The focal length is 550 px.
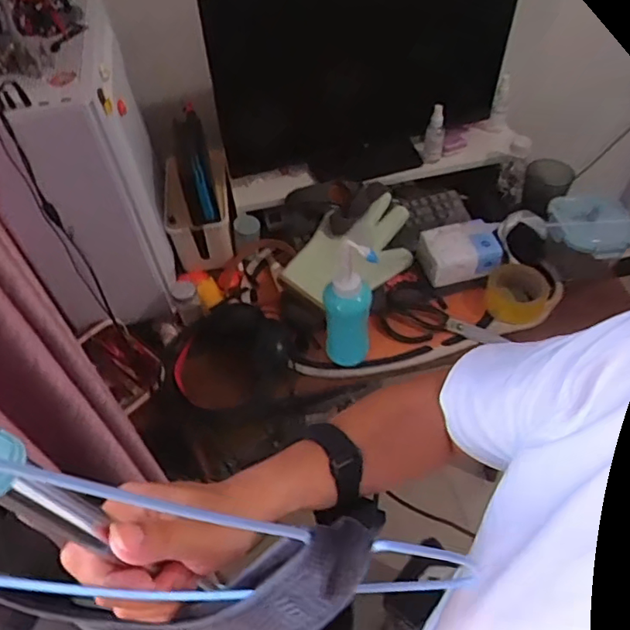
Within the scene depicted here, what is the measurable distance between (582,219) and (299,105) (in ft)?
2.11

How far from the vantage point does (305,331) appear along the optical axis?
3.223 feet

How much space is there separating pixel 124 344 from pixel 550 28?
0.94m

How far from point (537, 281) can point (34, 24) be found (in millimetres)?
900

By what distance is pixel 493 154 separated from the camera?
1.10 m

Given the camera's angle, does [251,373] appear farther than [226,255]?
No

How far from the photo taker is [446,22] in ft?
3.11

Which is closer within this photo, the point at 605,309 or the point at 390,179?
the point at 605,309

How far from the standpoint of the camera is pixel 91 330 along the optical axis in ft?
2.77

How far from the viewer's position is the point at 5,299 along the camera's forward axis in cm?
48.6

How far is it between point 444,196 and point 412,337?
1.100 feet

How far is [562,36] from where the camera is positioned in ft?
3.40

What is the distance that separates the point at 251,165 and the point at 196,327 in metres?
0.67

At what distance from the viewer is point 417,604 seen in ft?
3.97

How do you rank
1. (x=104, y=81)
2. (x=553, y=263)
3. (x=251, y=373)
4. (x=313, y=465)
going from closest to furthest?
(x=313, y=465), (x=104, y=81), (x=251, y=373), (x=553, y=263)

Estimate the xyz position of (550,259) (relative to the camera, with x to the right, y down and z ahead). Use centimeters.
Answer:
(44.5, -10.4, 104.5)

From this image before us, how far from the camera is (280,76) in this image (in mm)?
1115

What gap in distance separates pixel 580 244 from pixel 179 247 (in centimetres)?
69.6

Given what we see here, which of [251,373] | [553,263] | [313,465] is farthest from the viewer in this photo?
[553,263]

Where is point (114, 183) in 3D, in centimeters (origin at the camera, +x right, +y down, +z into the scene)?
(-28.1, -18.5, 77.7)

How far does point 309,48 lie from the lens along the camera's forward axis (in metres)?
1.02

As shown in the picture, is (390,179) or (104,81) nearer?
(104,81)

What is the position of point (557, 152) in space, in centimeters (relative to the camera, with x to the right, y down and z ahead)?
(47.8, -32.1, 109.1)
